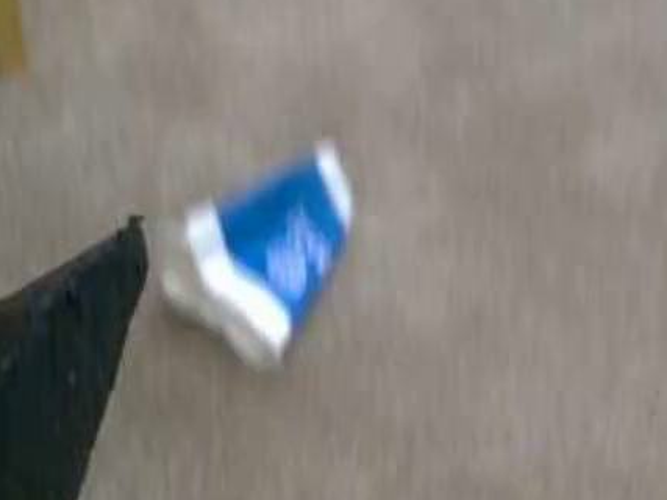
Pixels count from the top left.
The 3D distance between the blue-white carton at column 263, row 250 and the spot at column 619, row 94 comes to 42.4 cm.
In camera coordinates, the spot at column 278, row 457 has a depth of 45.8 cm.
The depth gap between the spot at column 406, row 366 and the farther spot at column 619, row 94 is 23.2 cm.
The distance separating the spot at column 238, row 74 and the spot at column 278, row 457 is roughly 32.5 cm.
From the lens, the blue-white carton at column 263, row 250 is about 50.2 cm away.
The camera is separated from the spot at column 399, row 432 by 47.4 cm.
The real-world distance between the spot at column 324, row 307 and the spot at column 406, row 366 is approximately 6.8 cm.
